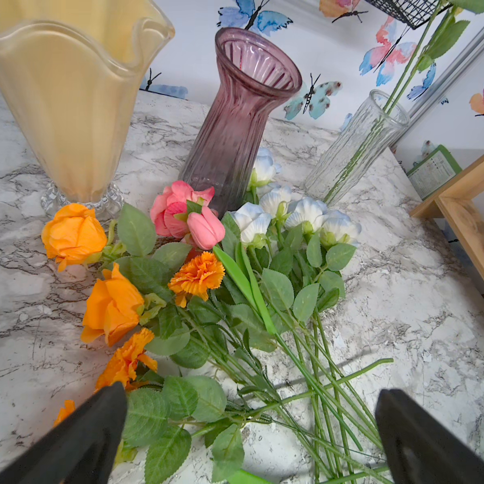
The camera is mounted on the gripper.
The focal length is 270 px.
Would a stick that only spans the distance from the camera to the orange marigold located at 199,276 be long enough to touch the creamy yellow vase located at 67,54 from the camera? Format: JSON
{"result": "yes"}
If a person looks straight into the lens, is the creamy yellow vase located at 67,54 on their left side relative to the purple vase located at 220,138? Format: JSON
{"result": "no"}
Sweeping your gaze from the left side of the picture, which of the creamy yellow vase located at 67,54 or the orange marigold would you notice earlier? Format: JSON
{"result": "the creamy yellow vase"}
If this image had been mistakenly mirrored left-to-right, on which side of the purple vase located at 220,138 would the orange rose located at 73,234 appear, left or right? Format: JSON
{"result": "right"}
After rotating the image 360 degrees, is the orange rose located at 73,234 on the left or right of the orange marigold? Format: JSON
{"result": "left"}
